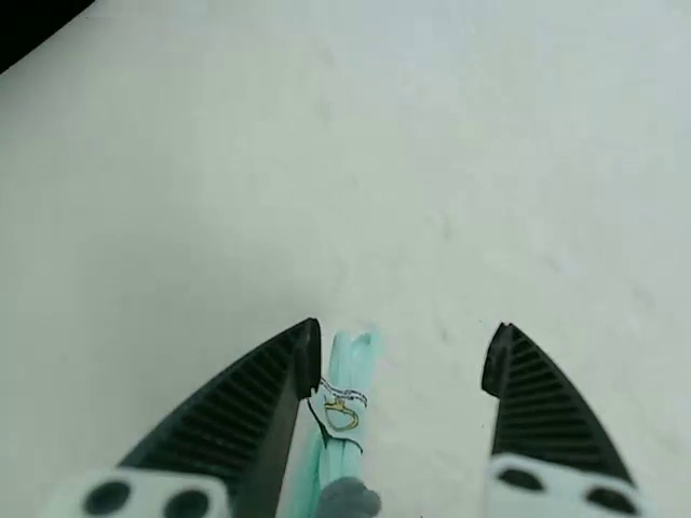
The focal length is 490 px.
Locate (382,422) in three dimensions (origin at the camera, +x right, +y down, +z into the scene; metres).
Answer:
(0.016, 0.097, 0.289)

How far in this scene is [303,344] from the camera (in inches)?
4.89

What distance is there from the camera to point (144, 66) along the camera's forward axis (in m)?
0.34

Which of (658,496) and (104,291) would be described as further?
(104,291)

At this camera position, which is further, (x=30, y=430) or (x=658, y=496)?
(x=30, y=430)

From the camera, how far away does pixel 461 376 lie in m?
0.28

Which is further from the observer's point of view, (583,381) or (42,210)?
(42,210)

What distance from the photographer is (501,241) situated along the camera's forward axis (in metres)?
0.27

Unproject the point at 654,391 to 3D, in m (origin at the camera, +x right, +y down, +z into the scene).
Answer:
(0.155, 0.068, 0.253)

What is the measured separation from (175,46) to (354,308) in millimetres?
214

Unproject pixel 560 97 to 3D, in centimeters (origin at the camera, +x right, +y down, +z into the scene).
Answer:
(11.3, -9.0, 27.0)

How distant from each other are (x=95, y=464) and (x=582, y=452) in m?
0.36

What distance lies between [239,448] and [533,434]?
0.06m

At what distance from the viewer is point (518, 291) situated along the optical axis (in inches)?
10.61

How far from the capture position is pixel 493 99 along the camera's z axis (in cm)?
28.0

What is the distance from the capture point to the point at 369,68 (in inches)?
11.54

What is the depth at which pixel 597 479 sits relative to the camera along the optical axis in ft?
0.26

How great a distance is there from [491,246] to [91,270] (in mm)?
274

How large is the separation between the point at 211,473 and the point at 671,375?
25.3 cm

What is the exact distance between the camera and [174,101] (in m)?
0.33

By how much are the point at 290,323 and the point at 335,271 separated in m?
0.04
